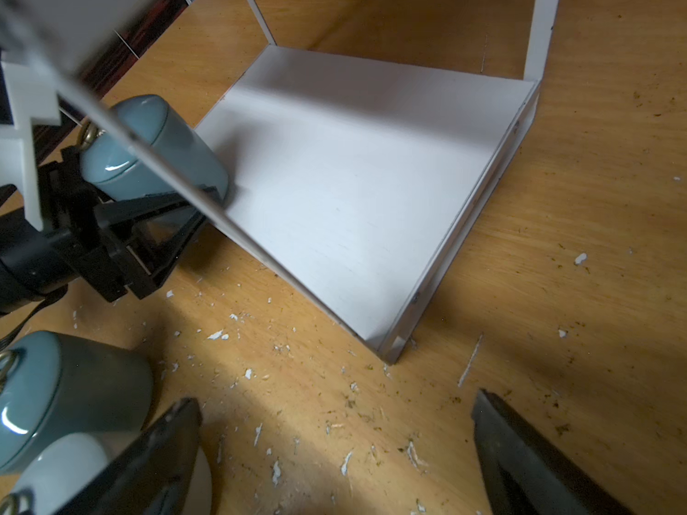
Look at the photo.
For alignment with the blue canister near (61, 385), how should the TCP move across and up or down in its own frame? 16.4 cm left / 7.1 cm down
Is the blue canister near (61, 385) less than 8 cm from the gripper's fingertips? no
